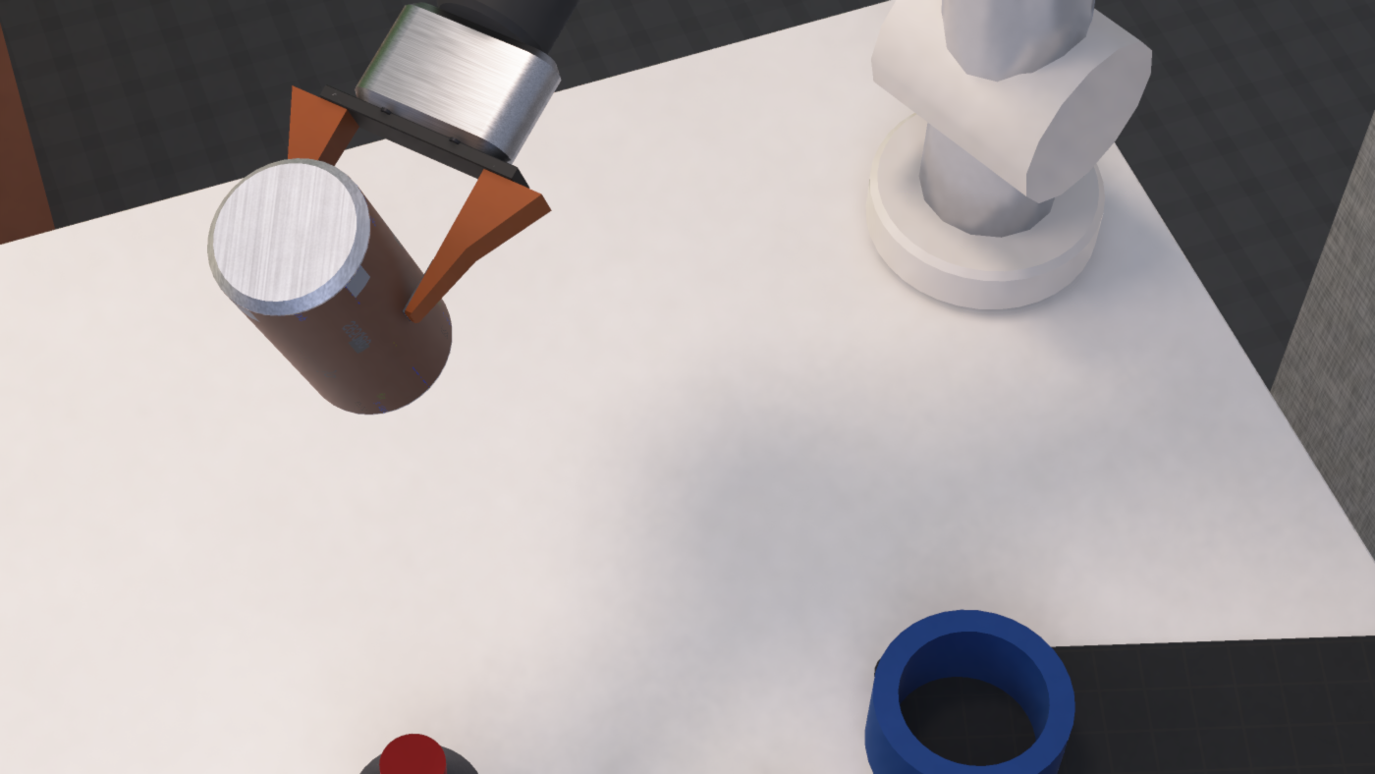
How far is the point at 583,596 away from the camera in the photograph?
141.4 cm

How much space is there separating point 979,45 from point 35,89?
153.5 cm

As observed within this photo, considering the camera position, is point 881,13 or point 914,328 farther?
point 881,13

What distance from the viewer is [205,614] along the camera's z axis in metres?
1.400

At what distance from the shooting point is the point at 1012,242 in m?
1.515

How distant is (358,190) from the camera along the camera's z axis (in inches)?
40.46

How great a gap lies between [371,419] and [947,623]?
1.133 feet

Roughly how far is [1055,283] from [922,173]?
99 millimetres

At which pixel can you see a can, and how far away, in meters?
[328, 285], 1.013 meters

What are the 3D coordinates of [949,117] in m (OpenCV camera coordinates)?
(0.141, -0.145, 1.433)

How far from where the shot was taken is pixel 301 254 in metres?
1.019

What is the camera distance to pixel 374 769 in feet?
4.032

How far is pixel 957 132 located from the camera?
1440 mm

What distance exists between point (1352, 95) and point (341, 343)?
1899 millimetres

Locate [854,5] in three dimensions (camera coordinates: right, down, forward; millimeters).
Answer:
(176, -400, 2787)

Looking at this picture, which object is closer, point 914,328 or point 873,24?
point 914,328

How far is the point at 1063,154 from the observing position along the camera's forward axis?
1.434 m

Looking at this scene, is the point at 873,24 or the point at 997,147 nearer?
the point at 997,147
